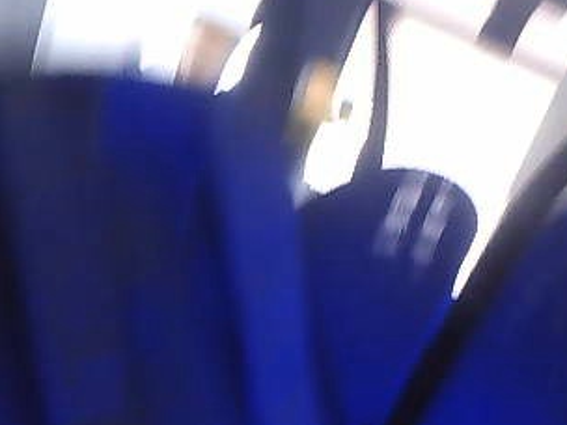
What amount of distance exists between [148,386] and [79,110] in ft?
0.539

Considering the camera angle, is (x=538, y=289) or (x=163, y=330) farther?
(x=538, y=289)

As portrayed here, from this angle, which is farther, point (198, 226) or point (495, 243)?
point (495, 243)

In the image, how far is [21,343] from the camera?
1.498ft

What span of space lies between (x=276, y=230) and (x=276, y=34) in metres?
0.242

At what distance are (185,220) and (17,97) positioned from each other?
13.0cm

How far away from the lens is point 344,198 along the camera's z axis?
0.692 m

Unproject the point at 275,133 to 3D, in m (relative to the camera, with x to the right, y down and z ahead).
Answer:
(-0.005, -0.054, 0.585)

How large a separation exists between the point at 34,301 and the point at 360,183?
0.312m

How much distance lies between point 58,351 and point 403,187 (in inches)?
12.82

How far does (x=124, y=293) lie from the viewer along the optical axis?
50.6 cm

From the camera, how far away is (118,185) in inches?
19.94

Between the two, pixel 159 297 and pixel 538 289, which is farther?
pixel 538 289

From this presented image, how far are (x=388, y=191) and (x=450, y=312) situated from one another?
0.117 meters

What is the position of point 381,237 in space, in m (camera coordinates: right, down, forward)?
(0.080, 0.021, 0.694)

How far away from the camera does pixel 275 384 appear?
573 millimetres

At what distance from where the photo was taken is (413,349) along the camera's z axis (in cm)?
70.9

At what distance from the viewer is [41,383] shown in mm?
459

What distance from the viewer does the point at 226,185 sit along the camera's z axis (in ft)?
1.814

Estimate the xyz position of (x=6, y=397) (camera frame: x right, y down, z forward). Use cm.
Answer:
(-13.9, 9.4, 45.5)

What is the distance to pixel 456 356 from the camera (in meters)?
0.706
